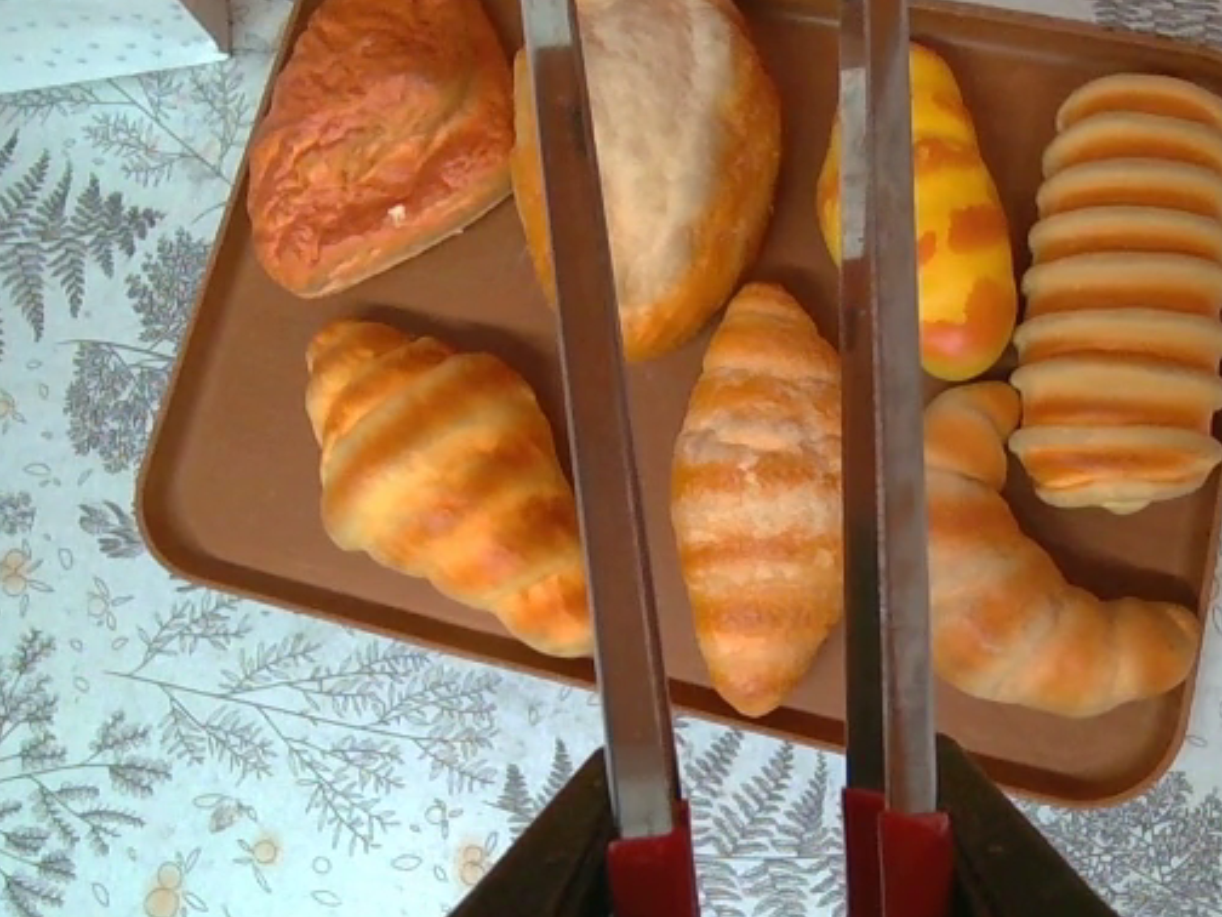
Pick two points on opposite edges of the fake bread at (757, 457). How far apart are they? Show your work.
True size ≈ 14.2 cm
Edges: (757, 285), (757, 716)
Size in the image = 716 - 285 = 431 px
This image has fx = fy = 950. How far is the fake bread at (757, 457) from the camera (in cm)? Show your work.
Depth = focal length · true size / size in the image = 950 · 14.2 / 431 = 31.3 cm
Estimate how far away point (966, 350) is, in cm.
30.7
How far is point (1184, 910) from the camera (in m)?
0.302
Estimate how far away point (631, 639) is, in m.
0.075
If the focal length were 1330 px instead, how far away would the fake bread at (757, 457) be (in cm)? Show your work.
Depth = focal length · true size / size in the image = 1330 · 14.2 / 431 = 43.8 cm
